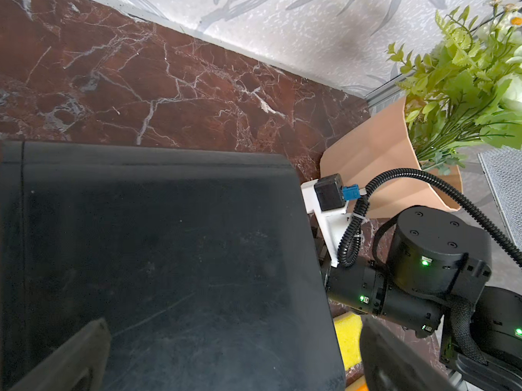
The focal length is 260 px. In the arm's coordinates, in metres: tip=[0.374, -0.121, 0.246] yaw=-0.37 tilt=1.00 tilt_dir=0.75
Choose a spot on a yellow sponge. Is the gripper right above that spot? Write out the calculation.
Yellow sponge: at (348, 324)
Where the gripper would land: (180, 324)
Offset right in the picture ≈ 0.382 m
Offset up in the picture ≈ -0.026 m
Picture right, in the arm's axes = (cos(yaw), sin(yaw)) = (cos(-0.37), sin(-0.37)) = (0.932, -0.362)
Picture up, in the arm's axes = (-sin(yaw), cos(yaw)) = (0.362, 0.932)
Move = offset right × picture right + offset up × picture up = 0.382 × (0.932, -0.362) + (-0.026) × (0.362, 0.932) = (0.347, -0.163) m
Target = tip + move = (0.374, -0.121) + (0.347, -0.163) = (0.721, -0.284) m
Length of the move = √(0.347² + (-0.163)²) = 0.383 m
Lined up (within 0.02 m)? 0.383 ≥ 0.02, so no
